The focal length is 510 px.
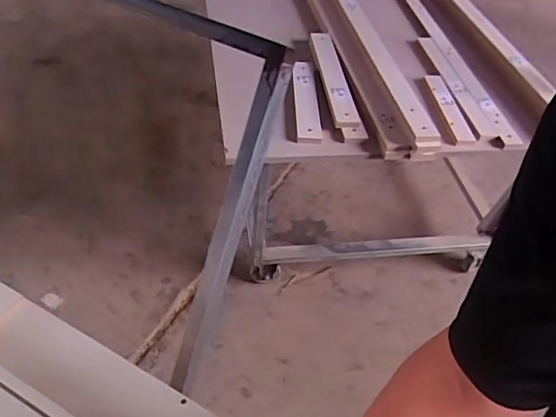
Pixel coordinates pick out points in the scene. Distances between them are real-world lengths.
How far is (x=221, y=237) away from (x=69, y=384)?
1.020ft

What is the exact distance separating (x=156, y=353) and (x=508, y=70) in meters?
1.363

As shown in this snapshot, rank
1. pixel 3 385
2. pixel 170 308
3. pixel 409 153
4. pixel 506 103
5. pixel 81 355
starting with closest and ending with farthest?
pixel 3 385, pixel 81 355, pixel 409 153, pixel 506 103, pixel 170 308

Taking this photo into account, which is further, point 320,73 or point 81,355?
point 320,73

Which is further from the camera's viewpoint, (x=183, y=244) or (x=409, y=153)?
(x=183, y=244)

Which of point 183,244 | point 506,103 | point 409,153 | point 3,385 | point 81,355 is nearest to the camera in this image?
point 3,385

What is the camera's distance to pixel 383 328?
161.3 centimetres

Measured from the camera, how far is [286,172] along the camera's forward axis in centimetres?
204.6

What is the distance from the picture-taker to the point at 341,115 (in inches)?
51.07

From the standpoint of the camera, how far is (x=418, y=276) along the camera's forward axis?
1.774 m

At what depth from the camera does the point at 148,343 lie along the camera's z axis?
152.1cm

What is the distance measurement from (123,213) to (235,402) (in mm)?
834

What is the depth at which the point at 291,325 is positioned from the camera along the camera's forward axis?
1.588 m

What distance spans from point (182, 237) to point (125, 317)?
1.432 feet

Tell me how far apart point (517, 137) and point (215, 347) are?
3.298 ft

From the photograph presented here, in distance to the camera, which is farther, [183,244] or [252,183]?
[183,244]

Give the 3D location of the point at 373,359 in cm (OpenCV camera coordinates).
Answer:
(28.8, 45.3, 153.8)

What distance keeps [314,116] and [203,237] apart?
0.680 metres

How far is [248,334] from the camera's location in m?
1.540

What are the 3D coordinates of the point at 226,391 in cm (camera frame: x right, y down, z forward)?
(-14.2, 50.5, 141.3)

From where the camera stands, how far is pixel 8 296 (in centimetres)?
88.8

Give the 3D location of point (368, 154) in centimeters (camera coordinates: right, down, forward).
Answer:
(22.6, -13.4, 127.4)

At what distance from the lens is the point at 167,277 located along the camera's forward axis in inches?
67.90
